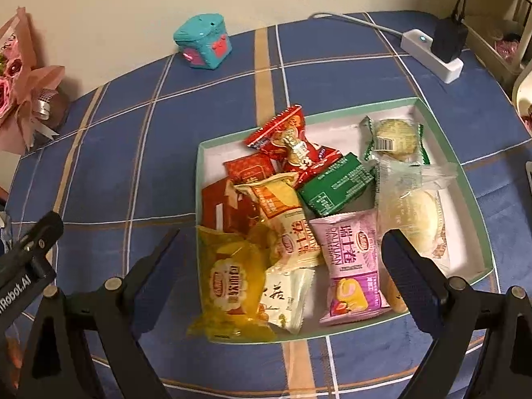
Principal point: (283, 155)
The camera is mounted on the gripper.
1. Provide the 3D position vector of the red wrapper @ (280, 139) in the camera's frame, axes x right, y down, z forward, in meters.
(-0.002, -0.024, 0.260)
2. With the camera at the origin and axes x right, y down, z forward, what are the coordinates of the power strip in meters?
(0.226, -0.204, 0.343)
